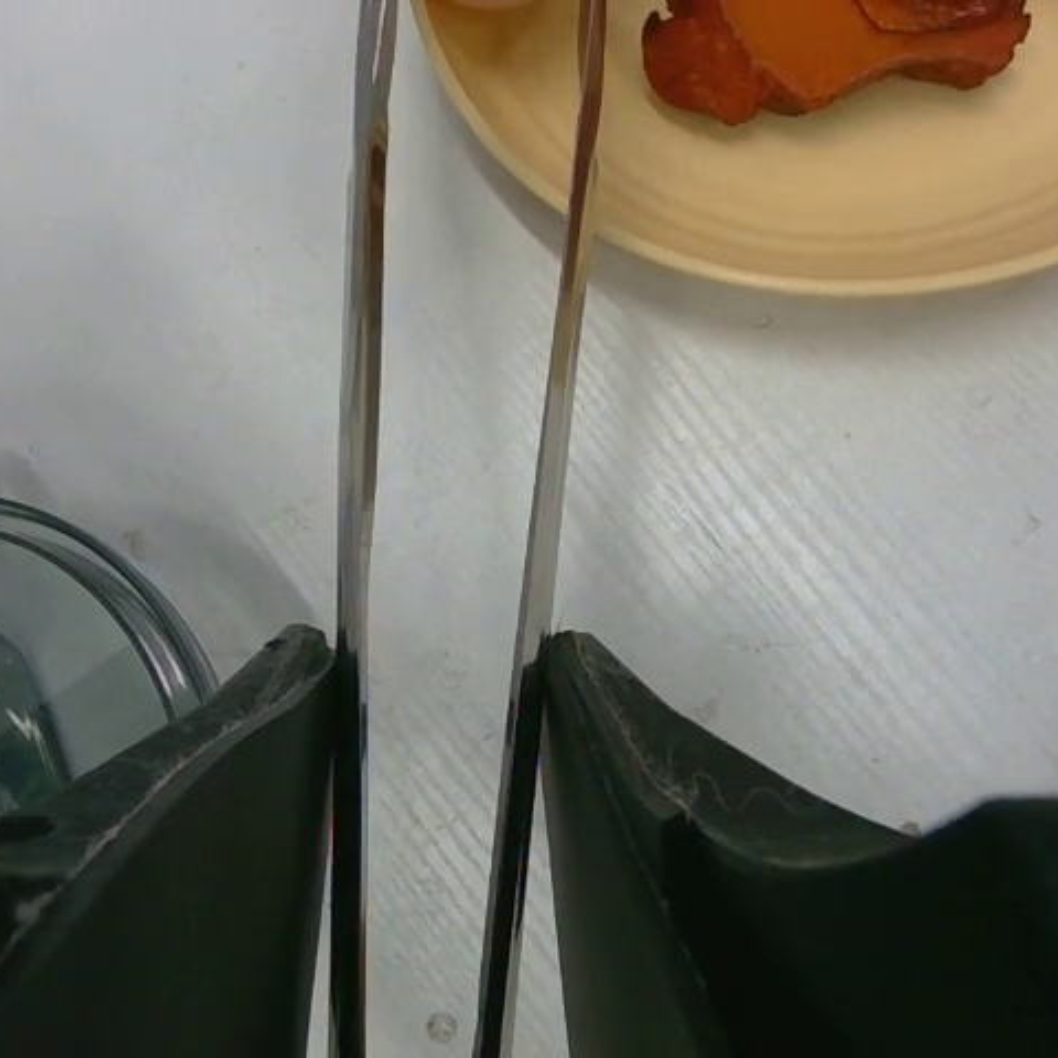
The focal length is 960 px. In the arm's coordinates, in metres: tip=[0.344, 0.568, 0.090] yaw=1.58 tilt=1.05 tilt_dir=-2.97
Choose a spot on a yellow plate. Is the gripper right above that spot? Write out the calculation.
Yellow plate: pixel (926, 188)
Spot straight below the gripper: (524, 654)
Gap right in the image: about 0.089 m
Gap up in the image: about 0.096 m
Image right, in the arm's axes = (cos(yaw), sin(yaw)) = (cos(1.58), sin(1.58)) = (-0.009, 1.000)
Image up, in the arm's axes = (-sin(yaw), cos(yaw)) = (-1.000, -0.009)
Move = gap right * image right + gap up * image up = 0.089 * (-0.009, 1.000) + 0.096 * (-1.000, -0.009) = (-0.097, 0.088) m
New position = tip + move = (0.344, 0.568) + (-0.097, 0.088) = (0.247, 0.656) m
Distance to move = sqrt((-0.097)^2 + 0.088^2) = 0.131 m
Lined up (within 0.02 m)? 0.131 >= 0.02, so no
